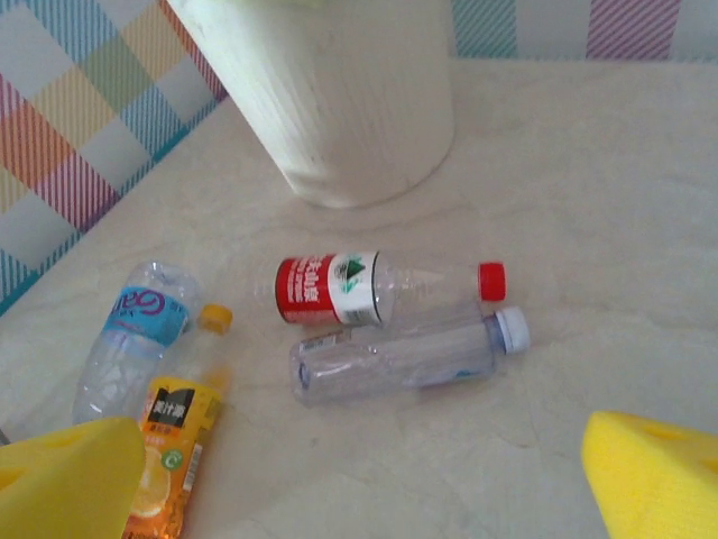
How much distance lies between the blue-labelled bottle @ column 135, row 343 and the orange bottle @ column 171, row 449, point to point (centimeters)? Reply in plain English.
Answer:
Between the blue-labelled bottle @ column 135, row 343 and the orange bottle @ column 171, row 449, the distance is 11.6 centimeters.
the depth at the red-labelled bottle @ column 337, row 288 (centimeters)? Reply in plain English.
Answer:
From the lens, the red-labelled bottle @ column 337, row 288 is about 36.7 centimeters away.
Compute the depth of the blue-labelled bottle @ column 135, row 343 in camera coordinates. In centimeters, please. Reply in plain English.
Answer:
In camera coordinates, the blue-labelled bottle @ column 135, row 343 has a depth of 40.4 centimeters.
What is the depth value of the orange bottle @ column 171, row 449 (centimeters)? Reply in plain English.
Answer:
The distance from the camera to the orange bottle @ column 171, row 449 is 33.5 centimeters.
